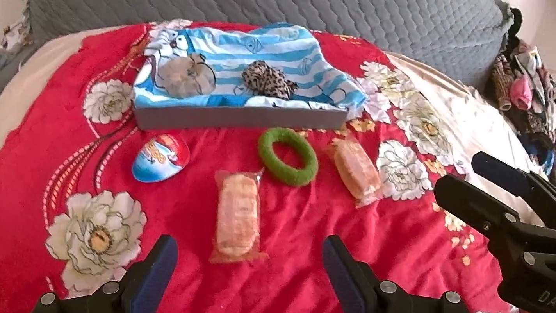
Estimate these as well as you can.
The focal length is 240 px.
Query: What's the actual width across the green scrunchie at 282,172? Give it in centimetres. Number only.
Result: 8.2
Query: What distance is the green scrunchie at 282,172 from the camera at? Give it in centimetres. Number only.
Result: 26.8
